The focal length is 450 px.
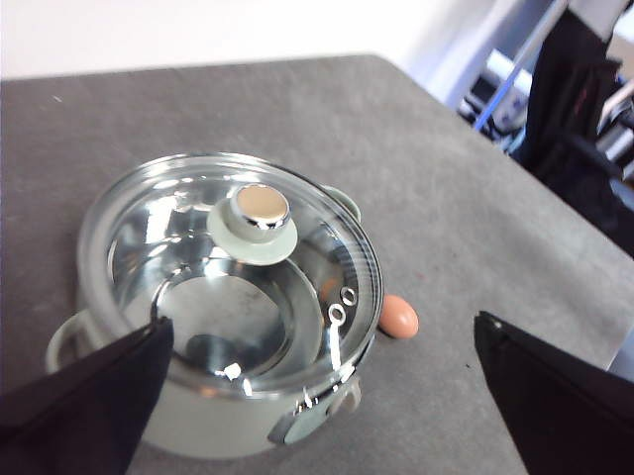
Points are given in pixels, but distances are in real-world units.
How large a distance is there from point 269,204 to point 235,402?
141mm

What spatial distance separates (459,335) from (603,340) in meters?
0.253

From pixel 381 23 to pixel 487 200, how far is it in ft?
1.629

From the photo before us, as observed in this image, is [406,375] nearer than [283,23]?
Yes

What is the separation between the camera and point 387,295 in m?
0.542

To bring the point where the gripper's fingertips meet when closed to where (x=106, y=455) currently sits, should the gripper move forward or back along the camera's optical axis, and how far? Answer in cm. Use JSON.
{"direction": "back", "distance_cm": 3.5}

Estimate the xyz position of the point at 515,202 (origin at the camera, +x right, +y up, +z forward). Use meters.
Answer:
(0.352, 0.066, 0.832)

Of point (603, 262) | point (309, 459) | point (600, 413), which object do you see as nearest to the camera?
point (600, 413)

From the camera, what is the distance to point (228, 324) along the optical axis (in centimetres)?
44.2

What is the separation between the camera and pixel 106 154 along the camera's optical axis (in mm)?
571

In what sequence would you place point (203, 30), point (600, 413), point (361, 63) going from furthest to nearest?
point (361, 63) > point (203, 30) > point (600, 413)

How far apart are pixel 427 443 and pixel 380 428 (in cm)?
5.2

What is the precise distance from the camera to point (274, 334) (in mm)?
449

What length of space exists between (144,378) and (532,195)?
88.6 cm

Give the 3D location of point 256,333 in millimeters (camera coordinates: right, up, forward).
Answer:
(-68, -95, 444)

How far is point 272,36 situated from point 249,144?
11.71 inches

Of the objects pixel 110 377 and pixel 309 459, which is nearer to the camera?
pixel 110 377

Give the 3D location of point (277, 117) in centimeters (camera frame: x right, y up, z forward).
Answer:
(-7.8, 20.4, 75.6)

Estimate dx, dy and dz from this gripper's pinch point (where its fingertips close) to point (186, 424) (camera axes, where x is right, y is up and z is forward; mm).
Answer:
(-97, -104, 185)

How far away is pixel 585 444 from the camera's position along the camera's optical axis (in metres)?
0.087

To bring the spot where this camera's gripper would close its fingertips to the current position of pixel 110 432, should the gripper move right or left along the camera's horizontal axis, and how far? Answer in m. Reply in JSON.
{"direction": "left", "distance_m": 0.047}

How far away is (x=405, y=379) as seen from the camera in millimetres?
505

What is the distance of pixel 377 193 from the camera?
0.709 m

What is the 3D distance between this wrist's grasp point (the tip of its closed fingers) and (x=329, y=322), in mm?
258

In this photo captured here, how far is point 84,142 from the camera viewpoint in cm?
57.5

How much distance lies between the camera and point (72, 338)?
30.9cm
